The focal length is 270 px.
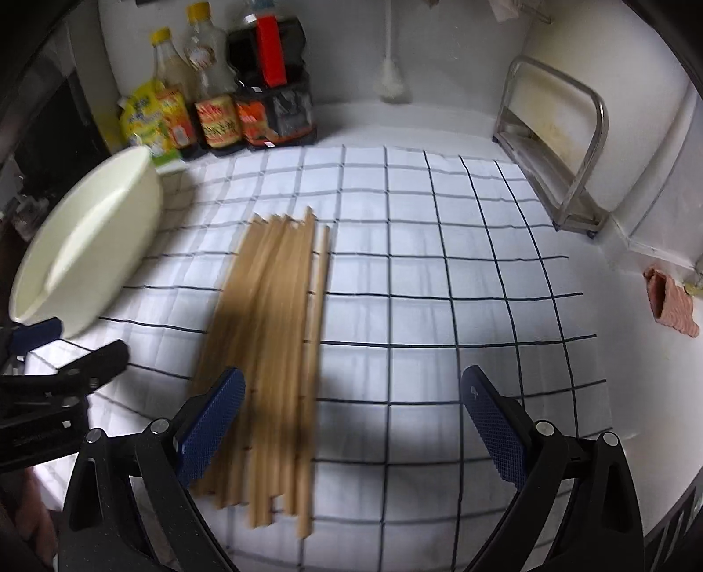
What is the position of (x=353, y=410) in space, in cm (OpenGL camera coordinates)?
(0.0, -6.8, -15.7)

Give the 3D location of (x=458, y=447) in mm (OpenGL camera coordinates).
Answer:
(65, -90, -140)

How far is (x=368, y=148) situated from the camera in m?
0.274

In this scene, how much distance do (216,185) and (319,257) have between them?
0.186 meters

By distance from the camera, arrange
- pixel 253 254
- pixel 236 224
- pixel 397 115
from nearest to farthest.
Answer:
pixel 253 254 < pixel 236 224 < pixel 397 115

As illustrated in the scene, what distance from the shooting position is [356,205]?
246 millimetres

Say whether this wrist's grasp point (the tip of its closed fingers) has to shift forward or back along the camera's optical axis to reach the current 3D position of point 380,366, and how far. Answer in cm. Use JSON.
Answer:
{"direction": "forward", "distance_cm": 4.2}

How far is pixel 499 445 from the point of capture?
7.0cm

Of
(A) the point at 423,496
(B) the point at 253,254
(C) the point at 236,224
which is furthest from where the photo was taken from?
(C) the point at 236,224

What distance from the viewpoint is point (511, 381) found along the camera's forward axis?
0.157 m

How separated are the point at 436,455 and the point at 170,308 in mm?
235

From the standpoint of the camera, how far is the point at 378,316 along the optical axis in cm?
19.0

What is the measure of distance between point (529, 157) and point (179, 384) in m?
0.472

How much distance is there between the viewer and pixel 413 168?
0.262 meters

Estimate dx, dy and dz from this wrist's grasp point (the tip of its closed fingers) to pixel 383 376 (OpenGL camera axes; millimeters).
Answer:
(18, -12, -38)

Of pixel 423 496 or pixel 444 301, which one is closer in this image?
pixel 423 496

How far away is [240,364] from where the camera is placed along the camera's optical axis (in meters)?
0.170

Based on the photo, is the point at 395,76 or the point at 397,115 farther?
the point at 397,115

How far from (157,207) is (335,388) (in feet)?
0.915

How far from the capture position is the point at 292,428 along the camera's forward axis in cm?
14.8

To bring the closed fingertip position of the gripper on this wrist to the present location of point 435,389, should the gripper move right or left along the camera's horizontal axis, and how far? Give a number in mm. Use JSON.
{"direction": "right", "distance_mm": 52}

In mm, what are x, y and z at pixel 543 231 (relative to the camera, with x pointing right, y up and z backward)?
(186, 68, -210)

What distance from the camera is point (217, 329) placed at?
186mm

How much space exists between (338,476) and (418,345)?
0.100 m

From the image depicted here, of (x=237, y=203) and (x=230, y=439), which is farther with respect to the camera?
(x=237, y=203)

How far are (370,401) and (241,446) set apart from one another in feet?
0.287

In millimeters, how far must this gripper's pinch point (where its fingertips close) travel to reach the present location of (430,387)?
62
